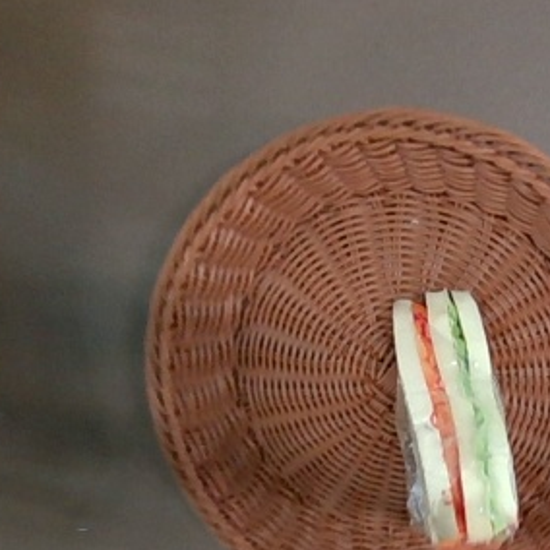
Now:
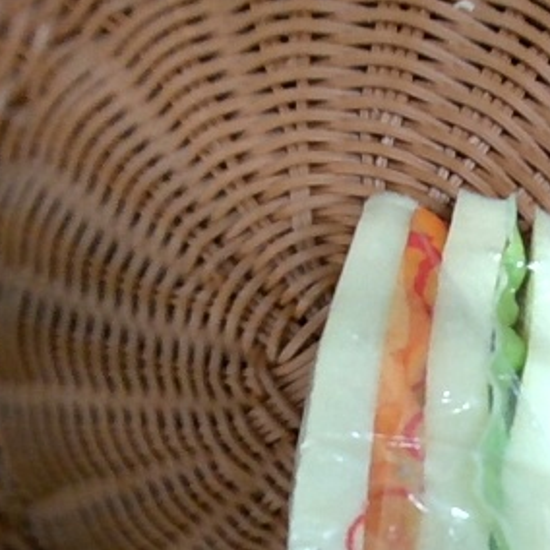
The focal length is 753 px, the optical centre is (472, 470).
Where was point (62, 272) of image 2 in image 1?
[278, 365]
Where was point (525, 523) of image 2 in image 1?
[479, 411]
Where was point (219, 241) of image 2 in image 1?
[341, 337]
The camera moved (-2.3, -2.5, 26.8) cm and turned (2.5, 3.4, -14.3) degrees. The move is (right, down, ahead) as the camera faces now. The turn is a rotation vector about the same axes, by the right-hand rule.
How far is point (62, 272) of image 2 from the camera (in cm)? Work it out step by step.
Same point in image 1: (278, 365)
Lens distortion: small
Without the rotation = (278, 365) rotated by (-2.5, -3.4, 14.3) degrees = (260, 346)
Parallax in x = 260 - 62 = 198 px
Pixels from centre = 260 - 472 = -212 px
Depth = (focal length × move right - pixels from centre × move ahead) / parallax = (753 × (-2.3) - (-212) × 26.8) / 198 = (-1731.9 - (-5681.6)) / 198 = 3949.7 / 198 = 19.9 cm
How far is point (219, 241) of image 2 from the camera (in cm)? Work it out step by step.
Same point in image 1: (341, 337)
Lens distortion: small
Without the rotation = (341, 337) rotated by (-2.5, -3.4, 14.3) degrees = (329, 335)
Parallax in x = 329 - 219 = 110 px
Pixels from centre = 329 - 472 = -143 px
Depth = (focal length × move right - pixels from centre × move ahead) / parallax = (753 × (-2.3) - (-143) × 26.8) / 110 = (-1731.9 - (-3832.4)) / 110 = 2100.5 / 110 = 19.1 cm
